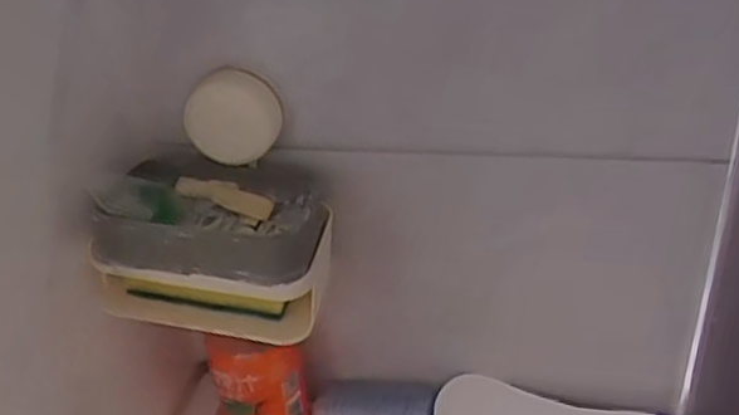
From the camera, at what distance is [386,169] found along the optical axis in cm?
48.4

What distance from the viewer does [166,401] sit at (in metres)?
0.582

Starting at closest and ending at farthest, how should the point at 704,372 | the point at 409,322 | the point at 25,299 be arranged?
1. the point at 25,299
2. the point at 704,372
3. the point at 409,322

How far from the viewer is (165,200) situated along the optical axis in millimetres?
472

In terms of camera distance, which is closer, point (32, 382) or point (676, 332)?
point (32, 382)

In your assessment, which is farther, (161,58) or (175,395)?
(175,395)

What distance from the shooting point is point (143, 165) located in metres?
0.486

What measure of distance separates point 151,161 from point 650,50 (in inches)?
12.19

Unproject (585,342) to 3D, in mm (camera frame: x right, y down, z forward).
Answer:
(150, 94, 541)

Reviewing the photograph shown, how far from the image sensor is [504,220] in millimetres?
496

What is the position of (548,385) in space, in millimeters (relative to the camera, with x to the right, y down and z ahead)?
(129, 128, 560)

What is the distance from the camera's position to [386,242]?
20.73 inches

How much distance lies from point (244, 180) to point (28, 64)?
0.155 meters

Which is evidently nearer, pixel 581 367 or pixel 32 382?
pixel 32 382

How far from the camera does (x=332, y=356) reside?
0.585 metres

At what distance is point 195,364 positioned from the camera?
1.982ft

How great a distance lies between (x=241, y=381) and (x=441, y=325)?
0.146 metres

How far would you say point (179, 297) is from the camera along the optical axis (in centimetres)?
47.1

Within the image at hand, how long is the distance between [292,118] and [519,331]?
0.723 ft

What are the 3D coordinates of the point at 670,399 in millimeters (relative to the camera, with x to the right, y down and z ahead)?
(209, 133, 539)

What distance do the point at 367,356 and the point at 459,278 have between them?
100mm

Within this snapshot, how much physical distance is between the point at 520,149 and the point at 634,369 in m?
0.194

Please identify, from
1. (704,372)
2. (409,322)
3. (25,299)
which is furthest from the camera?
(409,322)
